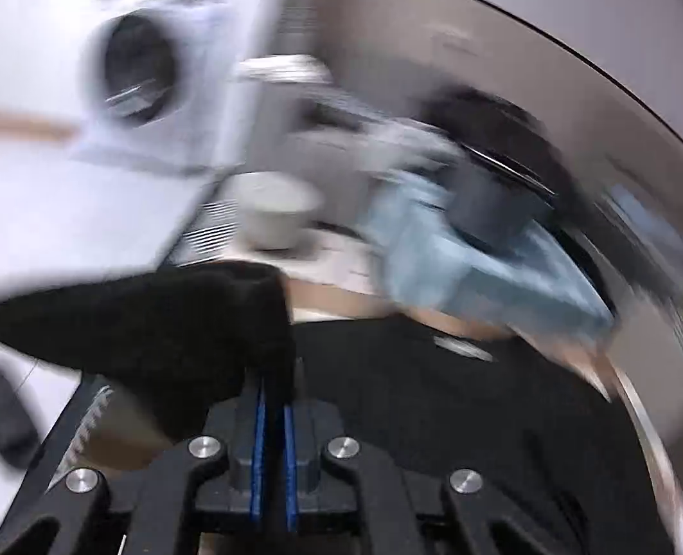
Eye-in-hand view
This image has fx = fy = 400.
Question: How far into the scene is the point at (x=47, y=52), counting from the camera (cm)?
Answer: 156.5 centimetres

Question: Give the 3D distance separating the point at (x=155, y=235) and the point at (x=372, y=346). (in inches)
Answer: 50.2 inches

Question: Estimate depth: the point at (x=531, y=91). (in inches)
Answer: 90.7 inches

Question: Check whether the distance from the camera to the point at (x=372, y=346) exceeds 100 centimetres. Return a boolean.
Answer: False

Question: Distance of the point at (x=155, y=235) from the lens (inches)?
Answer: 56.5 inches

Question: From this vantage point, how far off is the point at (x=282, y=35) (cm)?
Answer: 189.6 centimetres

